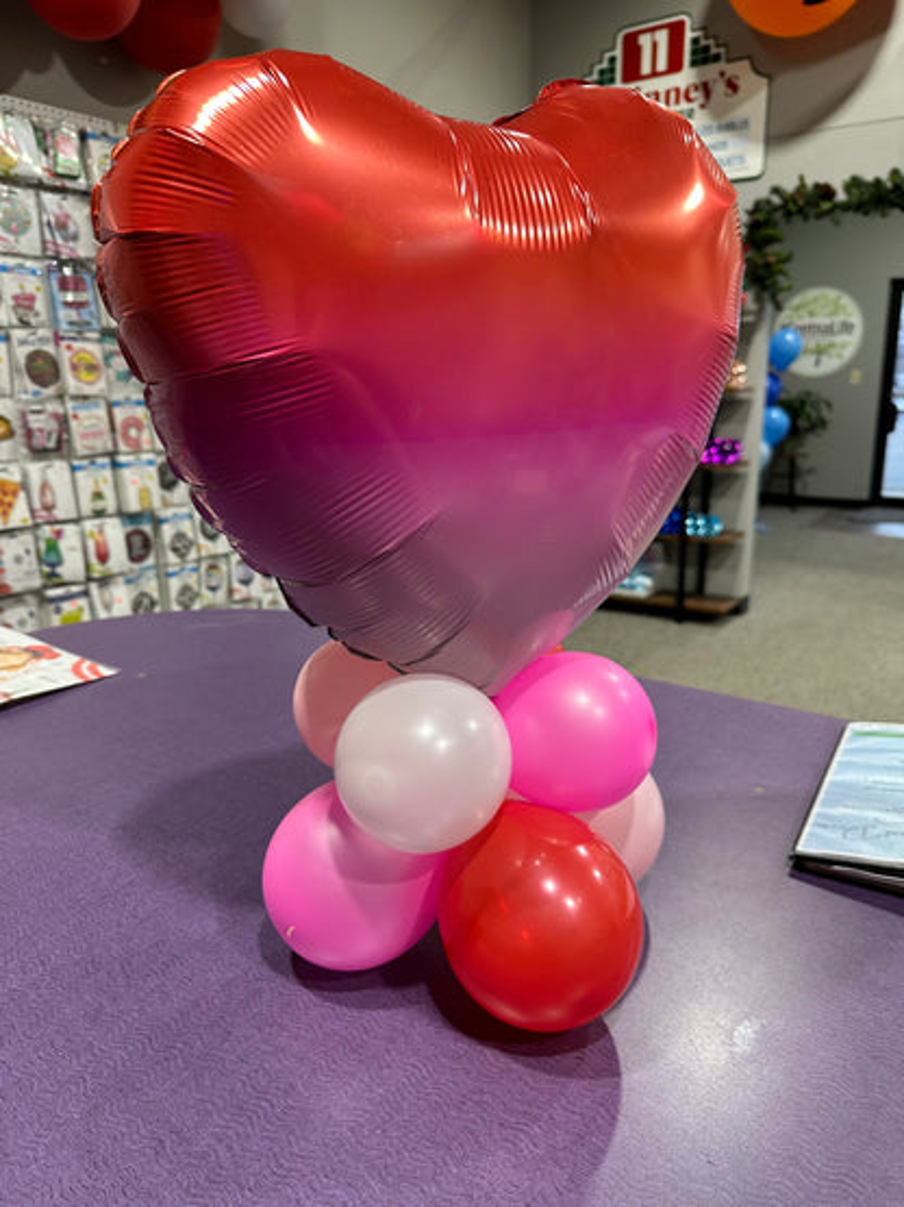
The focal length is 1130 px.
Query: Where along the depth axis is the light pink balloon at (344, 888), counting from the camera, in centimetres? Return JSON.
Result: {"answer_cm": 77.1}
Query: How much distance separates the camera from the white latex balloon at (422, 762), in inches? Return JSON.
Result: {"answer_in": 27.5}
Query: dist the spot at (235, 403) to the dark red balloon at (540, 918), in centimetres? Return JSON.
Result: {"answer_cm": 37.1}
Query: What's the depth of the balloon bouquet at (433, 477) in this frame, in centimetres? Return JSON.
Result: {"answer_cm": 67.3}
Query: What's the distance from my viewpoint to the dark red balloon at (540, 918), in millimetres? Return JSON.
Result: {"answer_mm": 721}
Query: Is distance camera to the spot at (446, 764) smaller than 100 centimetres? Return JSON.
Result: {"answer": true}
